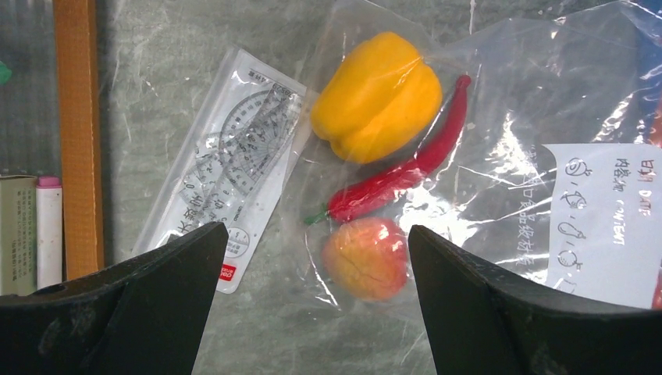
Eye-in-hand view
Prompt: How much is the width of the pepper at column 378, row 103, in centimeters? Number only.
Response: 8.2

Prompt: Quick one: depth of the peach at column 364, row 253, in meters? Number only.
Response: 0.238

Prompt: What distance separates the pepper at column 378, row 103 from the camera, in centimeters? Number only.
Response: 21.3

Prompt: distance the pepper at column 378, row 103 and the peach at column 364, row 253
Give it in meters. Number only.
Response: 0.103

